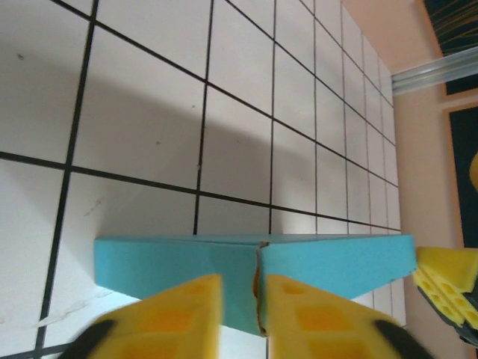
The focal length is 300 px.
Taken left-right from the claw, the box at pixel 328,262 is located 37mm right.
Depth-wise, along the approach, the box at pixel 328,262 lies in front of the fingers by 27mm.
